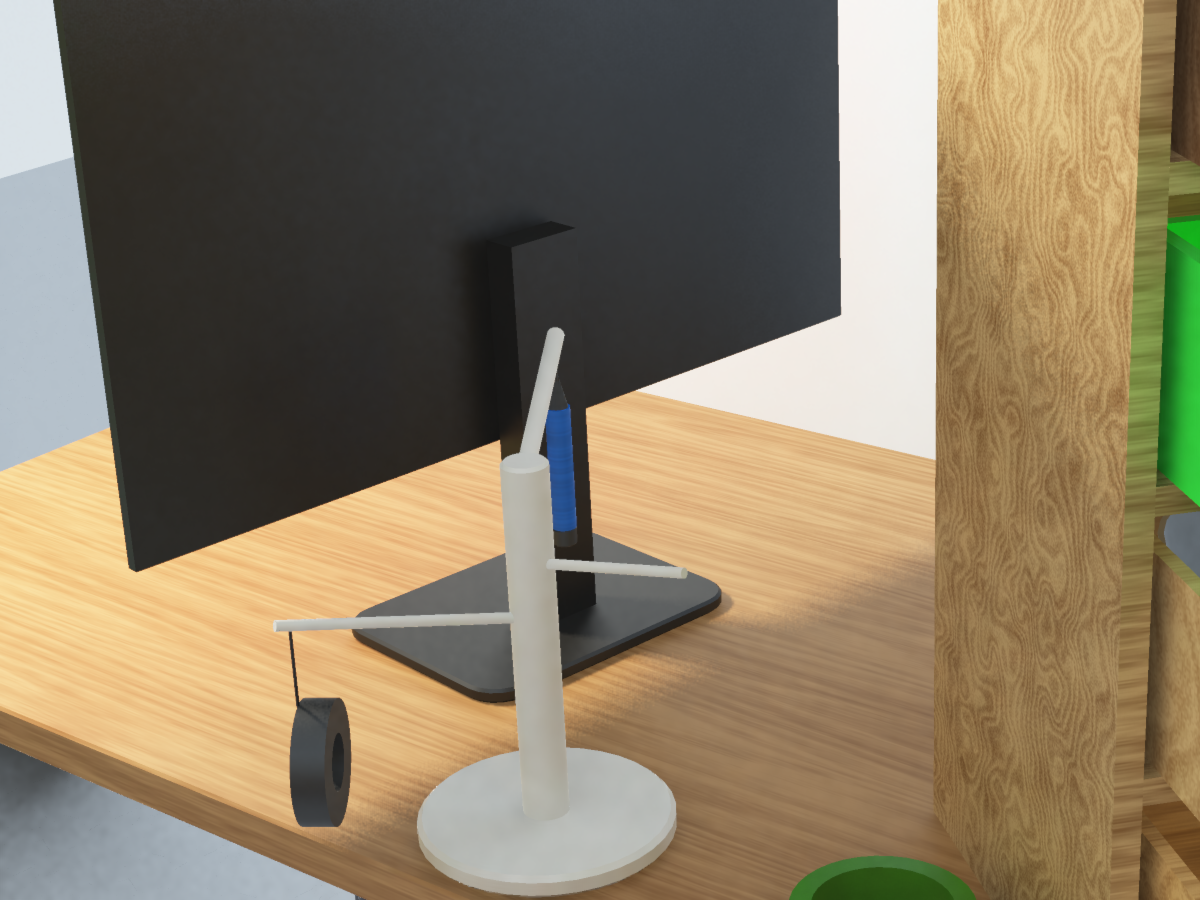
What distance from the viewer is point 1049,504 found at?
3.713 ft

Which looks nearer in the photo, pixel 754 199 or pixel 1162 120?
pixel 1162 120

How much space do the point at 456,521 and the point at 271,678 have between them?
0.272 meters

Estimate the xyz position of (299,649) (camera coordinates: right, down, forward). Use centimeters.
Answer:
(-20.5, 13.6, 162.0)

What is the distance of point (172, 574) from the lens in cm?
174.5

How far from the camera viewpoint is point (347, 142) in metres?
1.433

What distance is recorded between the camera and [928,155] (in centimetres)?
179.2

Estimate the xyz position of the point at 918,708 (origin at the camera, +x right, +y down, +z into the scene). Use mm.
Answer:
(201, 163, 1500)

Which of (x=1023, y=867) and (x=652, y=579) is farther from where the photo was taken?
(x=652, y=579)

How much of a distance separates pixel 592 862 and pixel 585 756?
4.74 inches

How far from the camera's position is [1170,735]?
3.537 feet

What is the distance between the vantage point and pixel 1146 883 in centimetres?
112.8

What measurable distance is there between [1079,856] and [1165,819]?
0.187 metres

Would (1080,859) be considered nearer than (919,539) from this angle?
Yes

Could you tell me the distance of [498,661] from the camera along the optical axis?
1567mm

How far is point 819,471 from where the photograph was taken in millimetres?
1868

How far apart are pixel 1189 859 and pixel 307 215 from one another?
62.9 centimetres
